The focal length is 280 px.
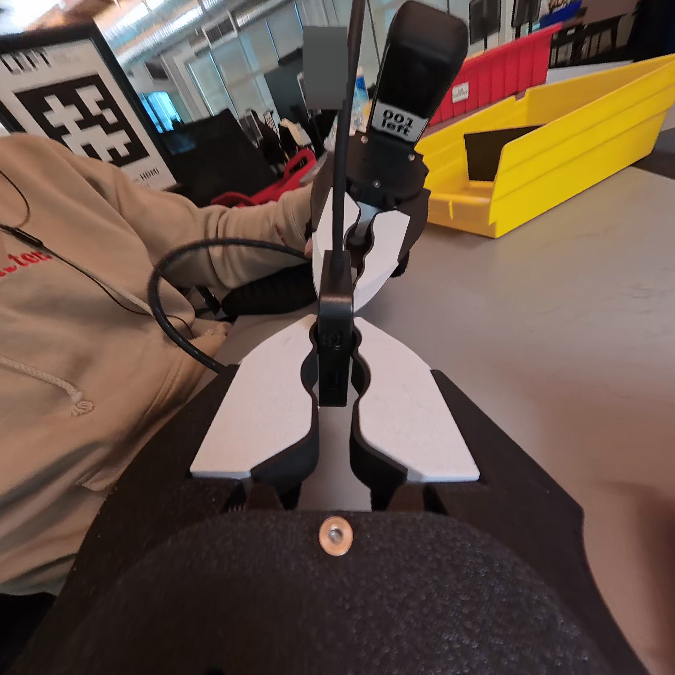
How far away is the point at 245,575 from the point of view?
45mm

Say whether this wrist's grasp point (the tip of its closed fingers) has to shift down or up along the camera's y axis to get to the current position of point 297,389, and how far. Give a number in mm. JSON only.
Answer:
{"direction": "down", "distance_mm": 24}

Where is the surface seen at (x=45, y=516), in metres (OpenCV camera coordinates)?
(-0.250, 0.153, 0.242)

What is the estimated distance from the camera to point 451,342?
248 mm

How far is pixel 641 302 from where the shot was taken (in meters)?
0.217

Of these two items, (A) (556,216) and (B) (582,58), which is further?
(B) (582,58)

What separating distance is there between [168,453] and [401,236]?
203 millimetres

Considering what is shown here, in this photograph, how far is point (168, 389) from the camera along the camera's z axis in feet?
0.990

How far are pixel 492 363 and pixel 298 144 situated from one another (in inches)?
184.19

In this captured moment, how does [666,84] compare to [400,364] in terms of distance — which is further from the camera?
[666,84]

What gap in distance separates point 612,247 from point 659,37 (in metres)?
3.692

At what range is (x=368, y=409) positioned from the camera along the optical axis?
7.9 cm

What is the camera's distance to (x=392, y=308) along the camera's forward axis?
0.313 metres

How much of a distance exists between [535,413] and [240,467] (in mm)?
190

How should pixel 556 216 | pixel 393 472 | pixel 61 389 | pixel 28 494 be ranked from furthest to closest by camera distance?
pixel 556 216 > pixel 61 389 > pixel 28 494 > pixel 393 472

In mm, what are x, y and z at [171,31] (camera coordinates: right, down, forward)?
(-2757, -5075, 4691)

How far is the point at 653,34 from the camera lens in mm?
2183

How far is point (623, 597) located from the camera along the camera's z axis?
116 mm

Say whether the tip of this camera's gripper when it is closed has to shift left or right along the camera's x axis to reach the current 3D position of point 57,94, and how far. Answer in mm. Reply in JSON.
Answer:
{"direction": "left", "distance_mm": 530}

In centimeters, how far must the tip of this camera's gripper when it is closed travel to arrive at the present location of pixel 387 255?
9.4

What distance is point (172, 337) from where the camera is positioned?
0.258 m

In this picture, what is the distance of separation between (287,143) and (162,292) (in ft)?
14.863

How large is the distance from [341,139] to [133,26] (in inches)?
274.79

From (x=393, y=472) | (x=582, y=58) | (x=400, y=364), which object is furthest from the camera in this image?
(x=582, y=58)

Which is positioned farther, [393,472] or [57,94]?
[57,94]

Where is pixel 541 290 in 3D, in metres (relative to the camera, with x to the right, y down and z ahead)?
(0.188, -0.043, 0.260)

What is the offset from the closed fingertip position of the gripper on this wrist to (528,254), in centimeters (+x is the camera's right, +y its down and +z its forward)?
(20.9, -8.3, 16.5)
